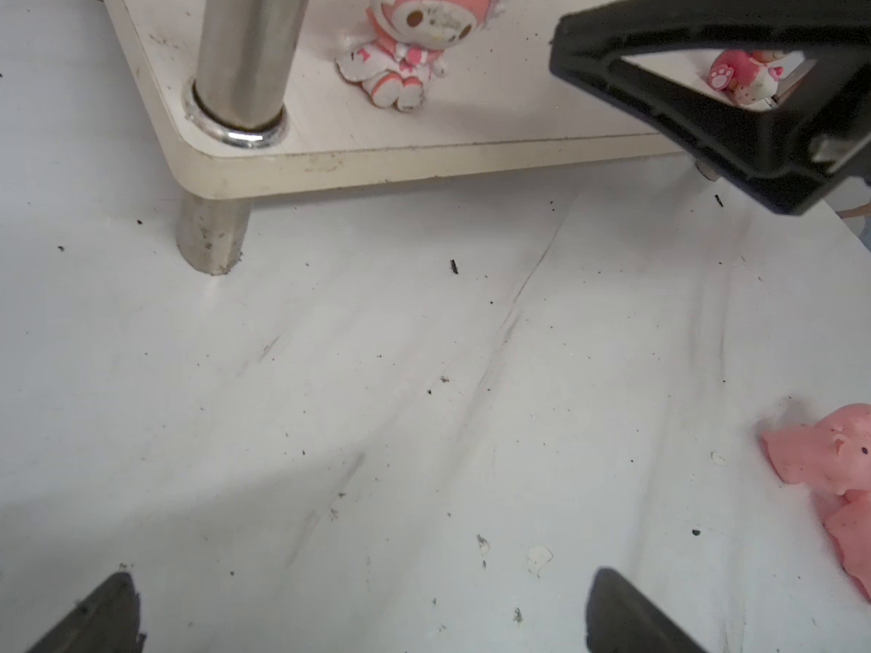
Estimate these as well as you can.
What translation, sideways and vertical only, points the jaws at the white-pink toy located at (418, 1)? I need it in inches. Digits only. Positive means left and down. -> -0.7, -4.0
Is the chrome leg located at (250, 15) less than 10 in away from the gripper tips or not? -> Yes.
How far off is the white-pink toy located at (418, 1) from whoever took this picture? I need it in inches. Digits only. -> 5.7
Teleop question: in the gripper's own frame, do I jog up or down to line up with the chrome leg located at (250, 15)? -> up
